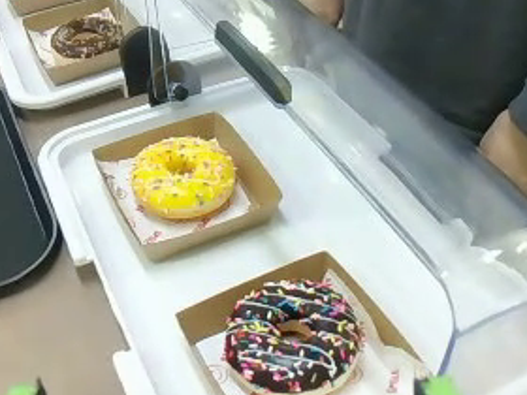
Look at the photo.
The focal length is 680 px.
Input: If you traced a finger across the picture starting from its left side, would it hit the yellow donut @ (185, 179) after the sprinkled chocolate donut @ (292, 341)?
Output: No
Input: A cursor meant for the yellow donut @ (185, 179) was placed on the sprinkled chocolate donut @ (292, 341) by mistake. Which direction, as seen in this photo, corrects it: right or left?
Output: Left
